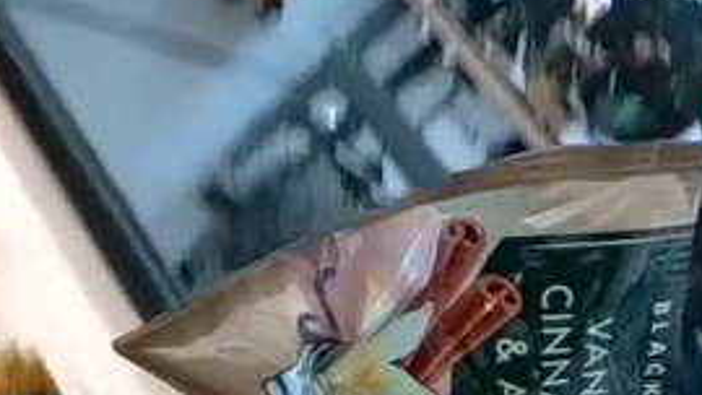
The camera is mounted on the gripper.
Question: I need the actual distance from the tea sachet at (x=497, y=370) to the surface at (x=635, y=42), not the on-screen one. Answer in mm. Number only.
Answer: 3158

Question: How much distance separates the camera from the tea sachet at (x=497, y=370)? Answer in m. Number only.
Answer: 0.112

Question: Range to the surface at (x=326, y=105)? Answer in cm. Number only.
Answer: 294.8

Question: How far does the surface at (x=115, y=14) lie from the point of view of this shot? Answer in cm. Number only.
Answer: 291.3

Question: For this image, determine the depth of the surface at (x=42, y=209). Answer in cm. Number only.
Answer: 39.0

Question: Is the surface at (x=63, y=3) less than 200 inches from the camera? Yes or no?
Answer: Yes

